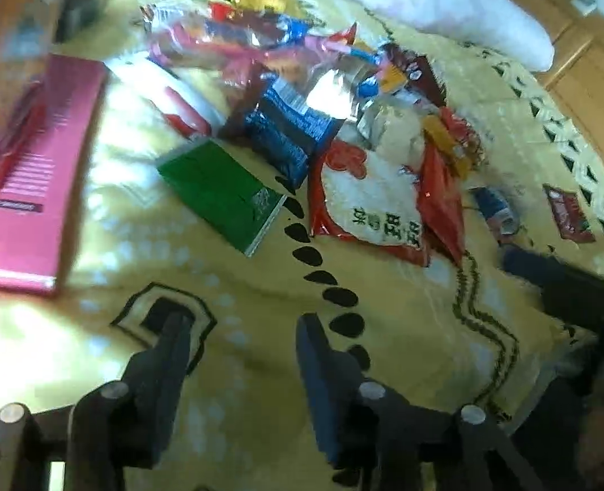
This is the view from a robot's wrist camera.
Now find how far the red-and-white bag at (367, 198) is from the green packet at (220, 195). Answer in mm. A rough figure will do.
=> That's roughly 96 millimeters.
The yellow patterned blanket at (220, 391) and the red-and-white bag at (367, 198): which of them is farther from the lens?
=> The red-and-white bag is deeper.
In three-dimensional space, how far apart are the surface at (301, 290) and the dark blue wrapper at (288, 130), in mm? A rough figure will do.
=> Best guess: 103 millimeters.
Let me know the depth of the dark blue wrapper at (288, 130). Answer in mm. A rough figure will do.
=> The depth is 213 millimeters.
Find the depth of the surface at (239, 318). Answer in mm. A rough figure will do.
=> Close to 149 millimeters.
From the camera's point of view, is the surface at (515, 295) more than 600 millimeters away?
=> No
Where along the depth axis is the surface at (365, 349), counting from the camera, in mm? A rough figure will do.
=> Its depth is about 172 millimeters.
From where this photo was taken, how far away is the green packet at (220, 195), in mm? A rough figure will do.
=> That's 186 millimeters.
